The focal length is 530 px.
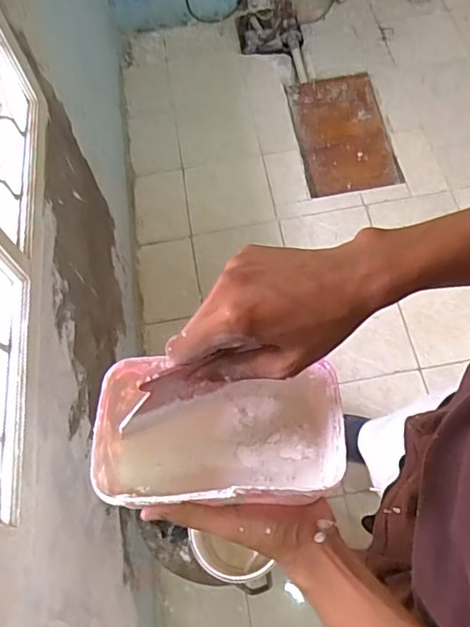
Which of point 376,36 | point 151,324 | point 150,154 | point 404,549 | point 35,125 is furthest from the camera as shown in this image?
point 376,36

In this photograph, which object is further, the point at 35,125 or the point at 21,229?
the point at 35,125

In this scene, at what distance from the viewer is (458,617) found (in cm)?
35.9

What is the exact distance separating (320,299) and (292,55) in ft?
7.01

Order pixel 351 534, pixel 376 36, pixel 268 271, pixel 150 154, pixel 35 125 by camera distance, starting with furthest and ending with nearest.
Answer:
pixel 376 36, pixel 150 154, pixel 351 534, pixel 35 125, pixel 268 271

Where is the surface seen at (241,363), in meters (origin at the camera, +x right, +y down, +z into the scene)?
(0.005, 0.032, 0.351)

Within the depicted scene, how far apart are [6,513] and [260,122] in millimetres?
1654

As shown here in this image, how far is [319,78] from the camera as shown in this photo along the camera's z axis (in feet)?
6.91

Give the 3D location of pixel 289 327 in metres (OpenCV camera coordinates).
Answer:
(0.033, 0.008, 0.325)

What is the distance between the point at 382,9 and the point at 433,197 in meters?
0.94

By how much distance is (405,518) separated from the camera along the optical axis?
47.3cm

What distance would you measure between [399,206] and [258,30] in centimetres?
100.0

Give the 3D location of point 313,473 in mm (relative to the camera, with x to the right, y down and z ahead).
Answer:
(67, 135, 452)

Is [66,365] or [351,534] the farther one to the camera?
[351,534]

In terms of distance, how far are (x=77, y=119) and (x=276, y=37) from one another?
3.054ft

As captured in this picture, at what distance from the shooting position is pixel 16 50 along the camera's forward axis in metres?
1.04

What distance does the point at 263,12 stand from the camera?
2341mm

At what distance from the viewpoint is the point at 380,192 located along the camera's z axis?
182.3cm

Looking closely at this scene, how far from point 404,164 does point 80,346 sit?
1.37 metres

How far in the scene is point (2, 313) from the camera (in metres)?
0.84

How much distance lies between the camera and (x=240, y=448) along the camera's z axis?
458mm

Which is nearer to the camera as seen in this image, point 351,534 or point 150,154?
point 351,534

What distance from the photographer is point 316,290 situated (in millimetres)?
326
